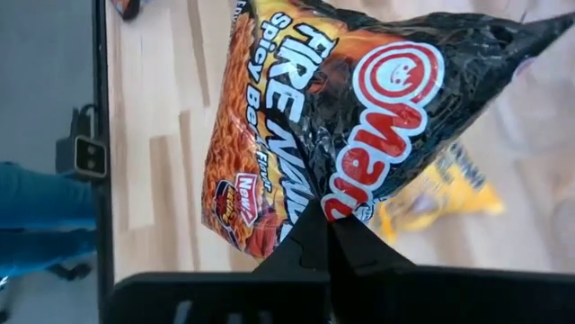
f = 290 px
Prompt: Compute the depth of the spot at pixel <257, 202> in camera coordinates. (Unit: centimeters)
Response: 11.6 cm from the camera.

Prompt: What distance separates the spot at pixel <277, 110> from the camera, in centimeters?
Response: That's 10.2 cm.

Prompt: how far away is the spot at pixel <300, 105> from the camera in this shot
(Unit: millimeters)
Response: Roughly 96 mm.

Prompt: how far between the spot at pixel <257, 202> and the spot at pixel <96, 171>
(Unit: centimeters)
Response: 31.7 cm

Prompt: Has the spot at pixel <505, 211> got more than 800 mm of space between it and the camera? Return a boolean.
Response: False

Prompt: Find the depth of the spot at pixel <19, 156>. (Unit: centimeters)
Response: That's 135.0 cm.

